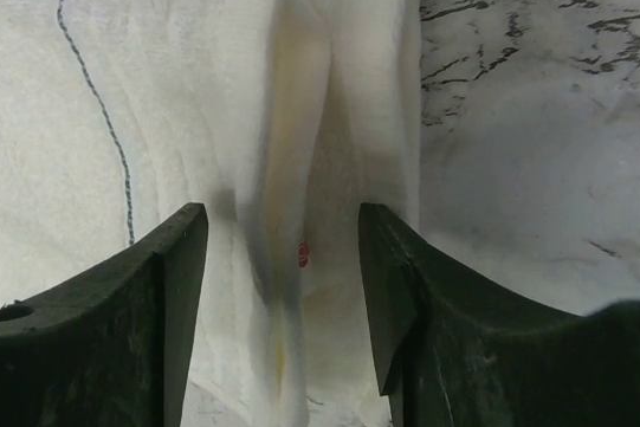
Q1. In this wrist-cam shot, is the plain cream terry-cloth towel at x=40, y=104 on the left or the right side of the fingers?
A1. Left

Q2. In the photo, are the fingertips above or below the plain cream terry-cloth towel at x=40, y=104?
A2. Below

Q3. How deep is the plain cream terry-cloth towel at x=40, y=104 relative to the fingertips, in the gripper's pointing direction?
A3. 4.3 cm

